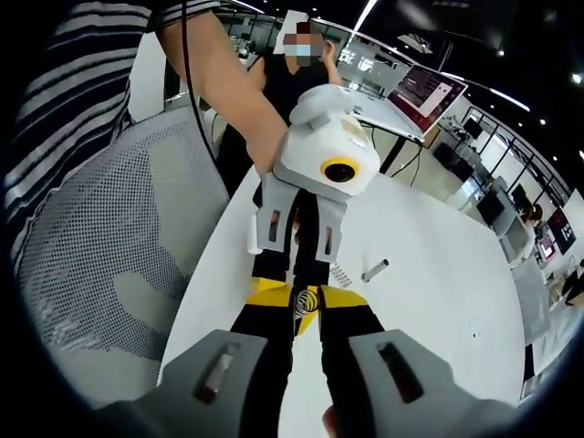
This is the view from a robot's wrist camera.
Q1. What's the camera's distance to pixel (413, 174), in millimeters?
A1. approximately 2306 mm

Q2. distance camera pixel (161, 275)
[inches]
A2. approximately 7.6 in

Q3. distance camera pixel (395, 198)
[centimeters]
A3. approximately 51.7 cm

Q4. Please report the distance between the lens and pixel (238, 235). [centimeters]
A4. approximately 28.4 cm

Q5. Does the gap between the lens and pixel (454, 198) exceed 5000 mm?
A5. no

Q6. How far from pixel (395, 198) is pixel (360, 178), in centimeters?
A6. approximately 44.7 cm

